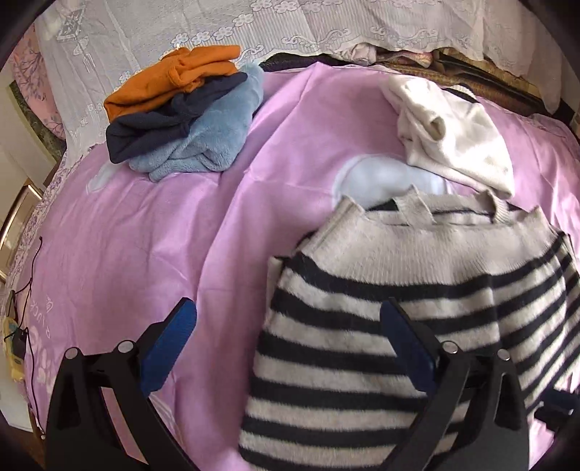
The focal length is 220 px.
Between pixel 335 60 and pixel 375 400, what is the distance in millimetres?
658

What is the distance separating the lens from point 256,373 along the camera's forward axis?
4.64 inches

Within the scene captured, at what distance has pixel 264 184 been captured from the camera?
24.9 centimetres

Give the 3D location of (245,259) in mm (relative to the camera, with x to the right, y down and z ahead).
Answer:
(-38, 19, 200)

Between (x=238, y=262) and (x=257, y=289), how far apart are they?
0.034 meters

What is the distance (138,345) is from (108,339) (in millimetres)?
178

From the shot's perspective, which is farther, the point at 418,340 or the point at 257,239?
the point at 257,239

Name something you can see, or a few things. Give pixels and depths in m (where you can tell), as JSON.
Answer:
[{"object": "thin black cable", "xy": [32, 268]}, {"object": "bare sheet", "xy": [144, 236], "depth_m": 0.228}, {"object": "sweater", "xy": [381, 290], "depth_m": 0.153}, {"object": "crumpled white garment", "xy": [452, 133], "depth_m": 0.200}]

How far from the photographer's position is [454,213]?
0.178 metres

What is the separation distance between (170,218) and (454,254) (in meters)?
0.292

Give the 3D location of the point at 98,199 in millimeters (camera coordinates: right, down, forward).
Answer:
(-359, -74, 304)

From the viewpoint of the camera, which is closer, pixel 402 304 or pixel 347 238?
pixel 402 304

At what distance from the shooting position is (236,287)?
187 mm

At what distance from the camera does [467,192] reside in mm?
203

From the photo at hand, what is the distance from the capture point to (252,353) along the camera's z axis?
6.00 inches

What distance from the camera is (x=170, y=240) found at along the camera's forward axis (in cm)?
22.0

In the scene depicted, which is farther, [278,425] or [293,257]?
[293,257]

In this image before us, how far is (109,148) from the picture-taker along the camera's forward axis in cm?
22.6
